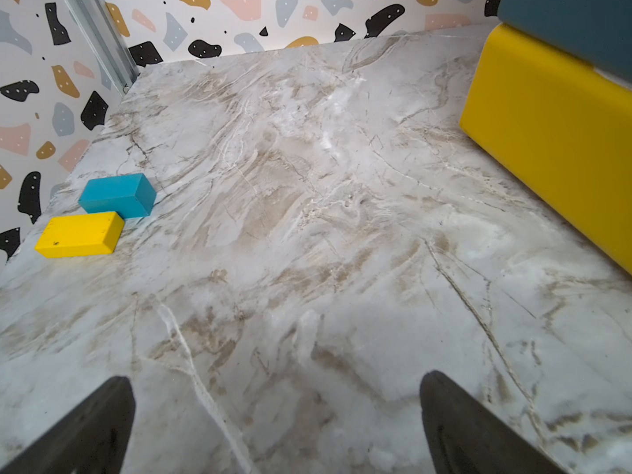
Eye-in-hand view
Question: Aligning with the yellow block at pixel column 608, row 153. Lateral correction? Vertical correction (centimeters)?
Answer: Right 16.1 centimetres, up 5.0 centimetres.

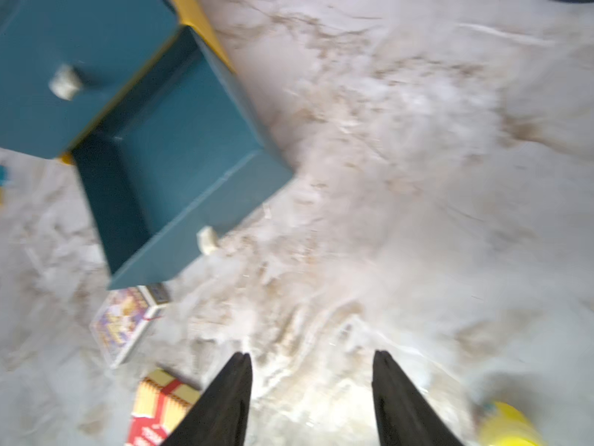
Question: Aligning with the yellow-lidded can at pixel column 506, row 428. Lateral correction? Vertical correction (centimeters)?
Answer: Right 11.4 centimetres, down 7.9 centimetres.

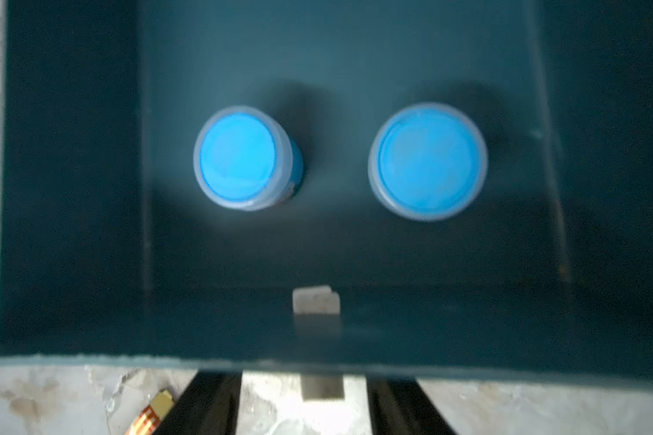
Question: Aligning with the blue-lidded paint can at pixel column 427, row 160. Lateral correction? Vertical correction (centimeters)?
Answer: Right 3.5 centimetres, up 5.6 centimetres.

